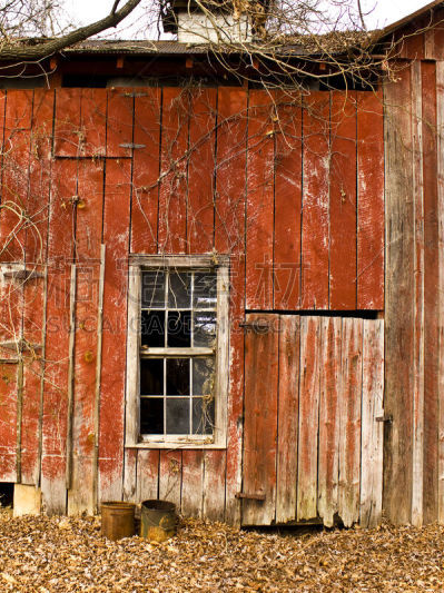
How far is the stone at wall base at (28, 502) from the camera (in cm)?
594.1
